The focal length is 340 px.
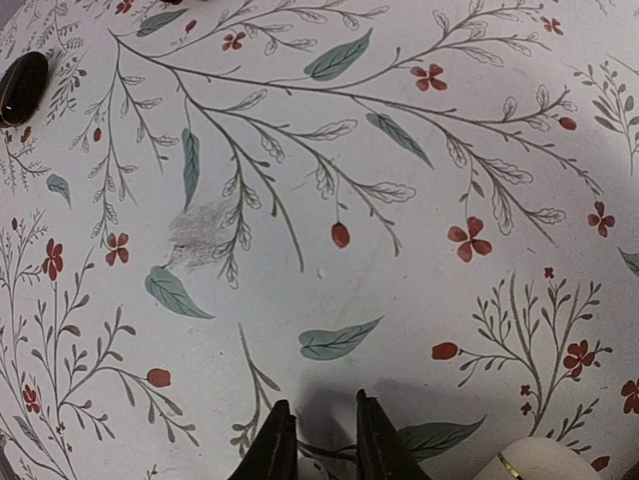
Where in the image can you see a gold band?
[508, 467]

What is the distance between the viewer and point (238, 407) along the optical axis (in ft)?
0.338

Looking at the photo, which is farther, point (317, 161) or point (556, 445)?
point (317, 161)

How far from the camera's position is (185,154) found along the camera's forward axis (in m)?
0.125

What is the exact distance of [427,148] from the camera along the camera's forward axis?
0.109 metres

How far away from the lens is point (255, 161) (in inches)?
4.67

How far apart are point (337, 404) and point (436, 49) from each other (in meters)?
0.135

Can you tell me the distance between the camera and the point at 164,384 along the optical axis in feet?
0.356

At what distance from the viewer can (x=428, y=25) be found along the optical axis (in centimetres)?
11.9

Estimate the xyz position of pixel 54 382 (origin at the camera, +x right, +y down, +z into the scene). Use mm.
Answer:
(-126, 68, 117)

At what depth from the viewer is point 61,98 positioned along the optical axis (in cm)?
15.1

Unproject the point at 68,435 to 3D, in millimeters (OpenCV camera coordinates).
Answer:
(-119, 93, 111)

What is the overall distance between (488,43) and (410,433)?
14.9 cm

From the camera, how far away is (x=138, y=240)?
0.121 meters

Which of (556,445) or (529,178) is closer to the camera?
(556,445)

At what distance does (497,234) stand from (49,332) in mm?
193

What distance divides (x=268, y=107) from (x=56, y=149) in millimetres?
125
